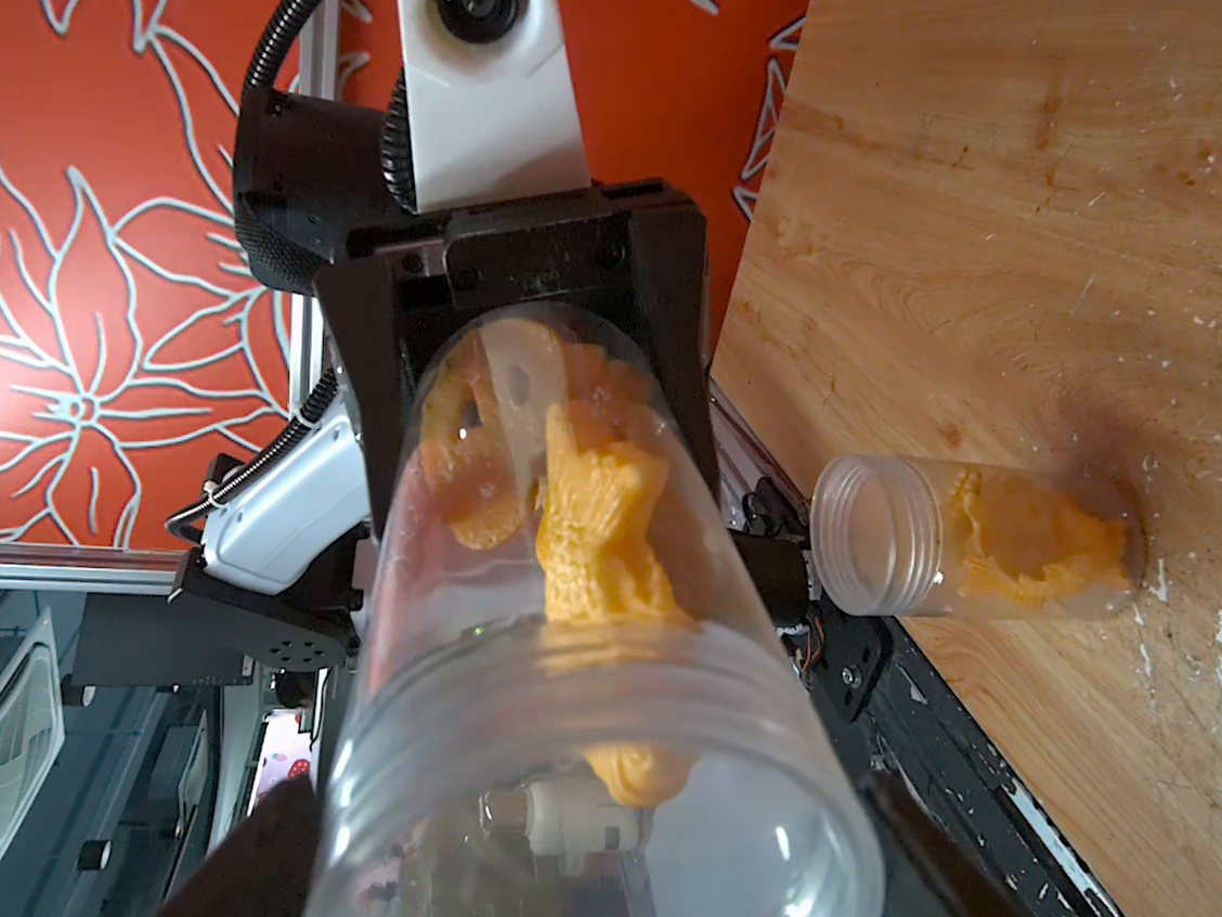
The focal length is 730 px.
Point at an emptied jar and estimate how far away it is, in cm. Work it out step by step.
Position in the image: (964, 539)
Opposite edges: (811, 533), (1142, 544)
Span in the image = sqrt((1142 - 811)^2 + (544 - 533)^2) = 331 px
Actual span ≈ 14.3 cm
Distance from the camera = focal length * actual span / span in the image = 730 * 14.3 / 331 = 31.5 cm
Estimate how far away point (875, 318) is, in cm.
51.9
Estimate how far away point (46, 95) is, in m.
0.61
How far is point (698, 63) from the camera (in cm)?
70.2
